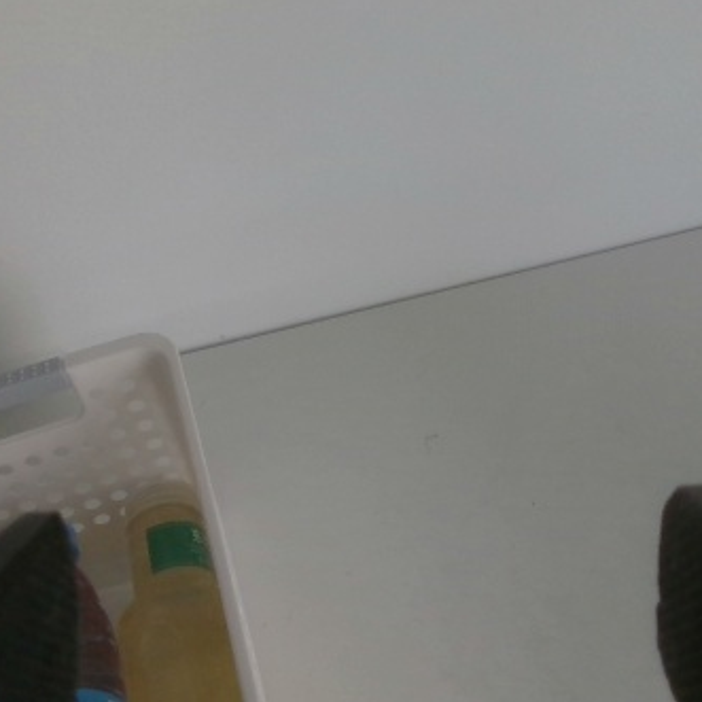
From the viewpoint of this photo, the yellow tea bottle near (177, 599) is 47.3 centimeters away.
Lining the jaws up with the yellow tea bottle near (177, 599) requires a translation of 8.8 centimeters to the left and 23.1 centimeters down.
